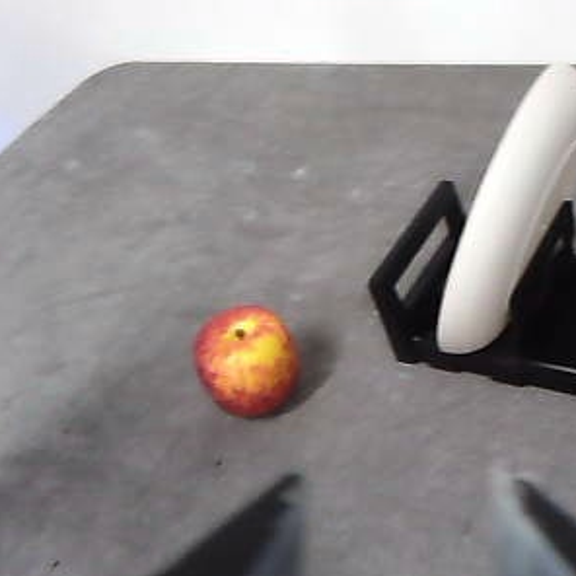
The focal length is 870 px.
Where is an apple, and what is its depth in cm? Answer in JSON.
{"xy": [246, 353], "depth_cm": 59.2}
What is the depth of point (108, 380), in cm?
69.9
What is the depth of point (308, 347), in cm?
66.9
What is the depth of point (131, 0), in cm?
106.0
